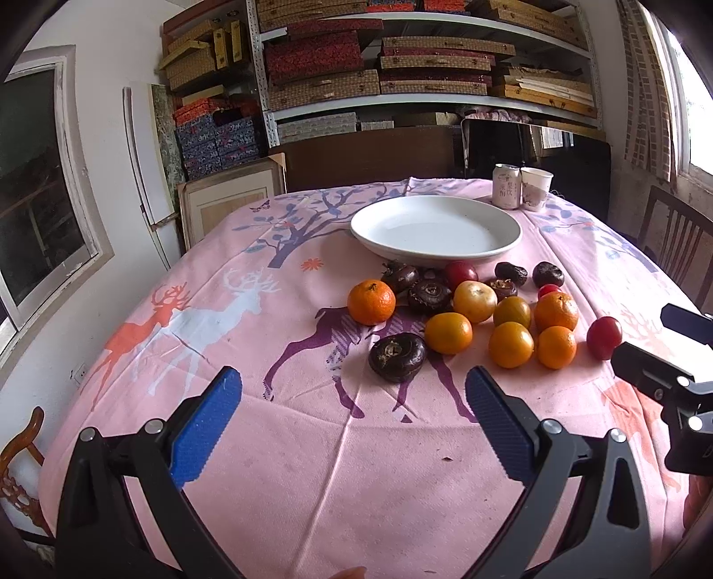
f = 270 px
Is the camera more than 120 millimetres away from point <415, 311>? yes
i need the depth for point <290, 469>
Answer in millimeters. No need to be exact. 149 millimetres
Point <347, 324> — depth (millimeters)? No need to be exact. 269 millimetres
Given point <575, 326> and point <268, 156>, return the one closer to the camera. point <575, 326>
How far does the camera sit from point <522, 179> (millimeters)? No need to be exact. 450 millimetres
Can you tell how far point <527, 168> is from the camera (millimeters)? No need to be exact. 456 millimetres
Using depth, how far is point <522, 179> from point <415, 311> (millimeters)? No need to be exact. 423 millimetres
